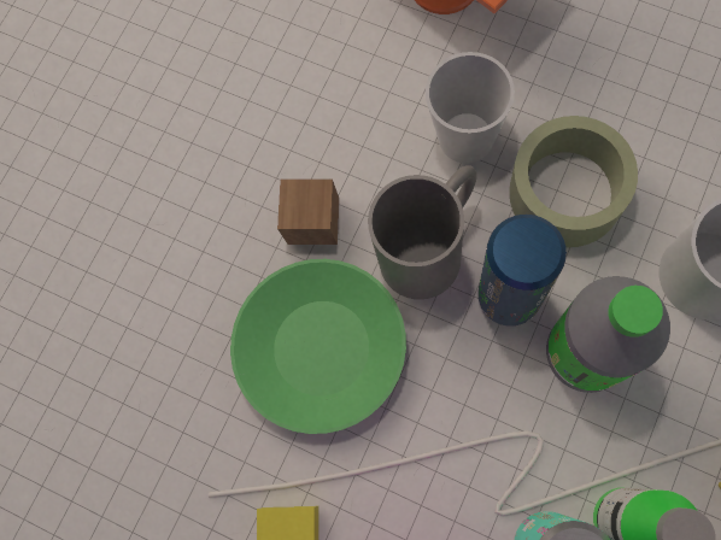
1. Answer this for the image: the can @ (520, 268) closer to the camera than point (117, 3)?
yes
2. Compute the depth of point (434, 13) in camera coordinates.
706 millimeters
3. In terms of distance to the camera, which is greater: point (581, 526) or point (300, 199)?
point (300, 199)
4. Which one's nearer, point (607, 374) or point (485, 95)?
point (607, 374)
